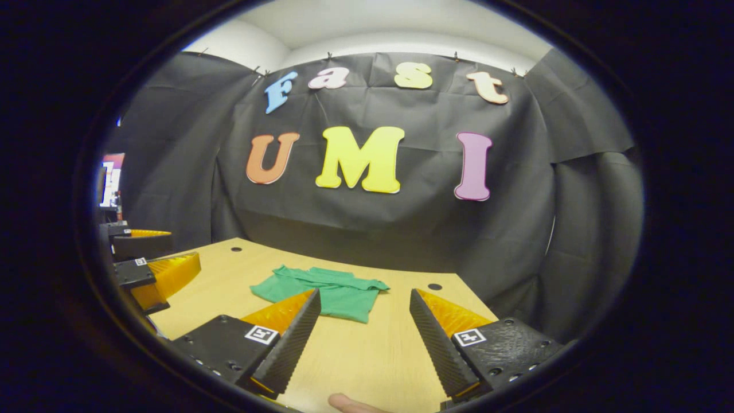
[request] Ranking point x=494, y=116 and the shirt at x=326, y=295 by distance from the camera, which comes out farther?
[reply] Point x=494, y=116.
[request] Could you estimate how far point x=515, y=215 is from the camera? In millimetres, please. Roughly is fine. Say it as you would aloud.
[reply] Five hundred eighty-eight millimetres.
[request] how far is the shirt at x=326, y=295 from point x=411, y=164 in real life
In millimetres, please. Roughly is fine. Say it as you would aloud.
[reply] Six hundred thirteen millimetres.
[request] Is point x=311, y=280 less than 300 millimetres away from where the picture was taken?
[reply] Nope.
